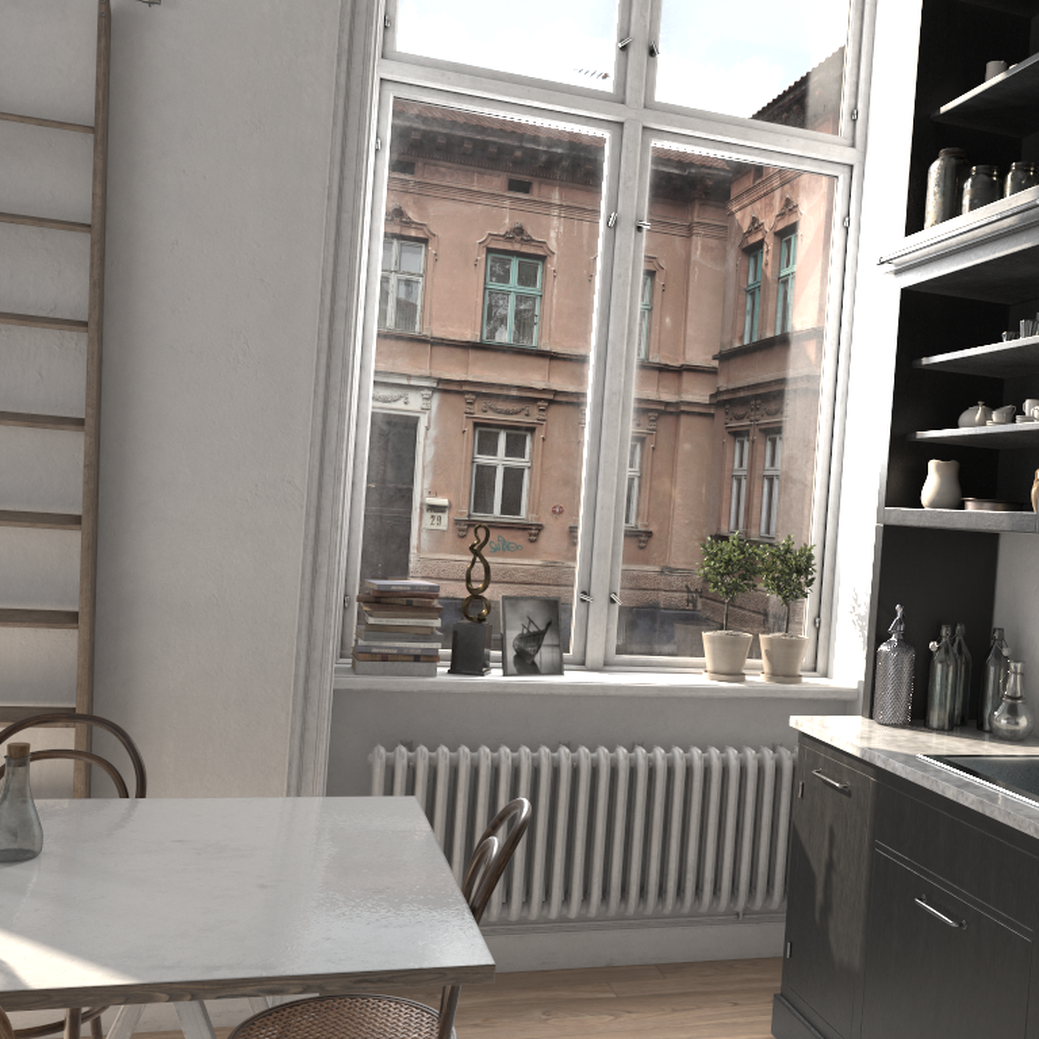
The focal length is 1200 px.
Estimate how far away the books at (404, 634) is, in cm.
381.8
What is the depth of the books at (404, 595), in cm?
381.4
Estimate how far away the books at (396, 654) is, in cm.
379.9
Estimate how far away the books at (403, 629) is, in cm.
381.5
